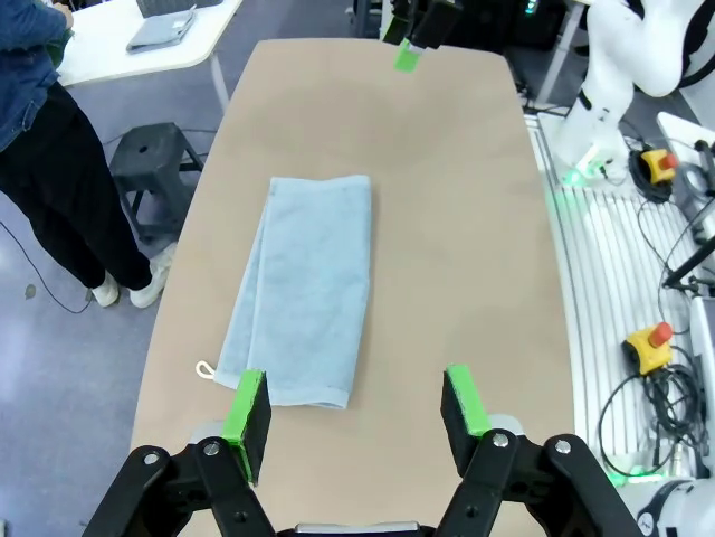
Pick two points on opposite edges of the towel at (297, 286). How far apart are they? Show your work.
Actual size ≈ 18.1 cm
Opposite edges: (243, 276), (366, 299)
Apparent size = √((366 - 243)² + (299 - 276)²) = 125 px
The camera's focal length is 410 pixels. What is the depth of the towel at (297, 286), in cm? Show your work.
Distance from the camera = focal length · actual size / apparent size = 410 · 18.1 / 125 = 59.4 cm
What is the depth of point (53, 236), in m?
1.06
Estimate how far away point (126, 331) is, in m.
1.45
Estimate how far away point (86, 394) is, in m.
1.33
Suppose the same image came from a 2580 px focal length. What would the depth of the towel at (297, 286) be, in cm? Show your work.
Distance from the camera = focal length · actual size / apparent size = 2580 · 18.1 / 125 = 373.6 cm
